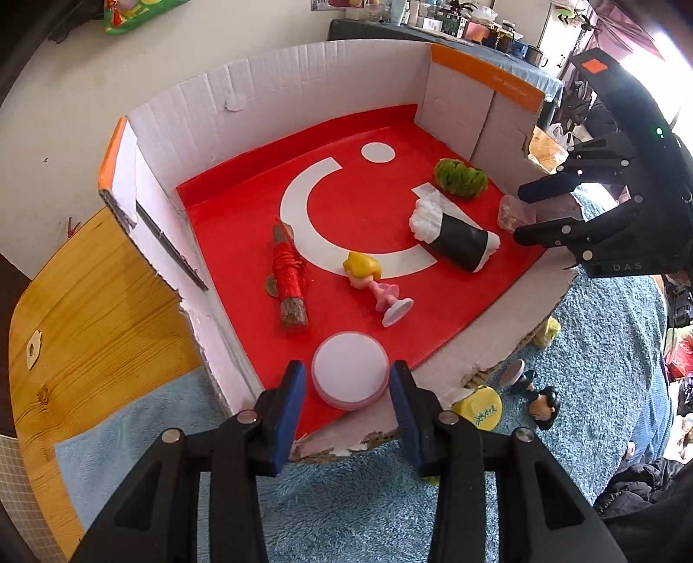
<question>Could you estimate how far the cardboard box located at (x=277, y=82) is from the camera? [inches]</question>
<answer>5.8</answer>
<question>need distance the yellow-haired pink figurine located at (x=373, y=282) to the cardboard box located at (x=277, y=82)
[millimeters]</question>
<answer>170</answer>
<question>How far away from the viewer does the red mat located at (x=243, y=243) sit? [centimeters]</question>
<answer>17.8</answer>
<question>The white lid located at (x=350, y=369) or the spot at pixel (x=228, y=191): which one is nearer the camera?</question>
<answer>white lid located at (x=350, y=369)</answer>
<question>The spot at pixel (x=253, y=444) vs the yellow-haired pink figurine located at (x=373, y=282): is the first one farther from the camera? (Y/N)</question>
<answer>N</answer>
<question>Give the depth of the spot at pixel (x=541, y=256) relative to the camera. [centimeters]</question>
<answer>17.1</answer>
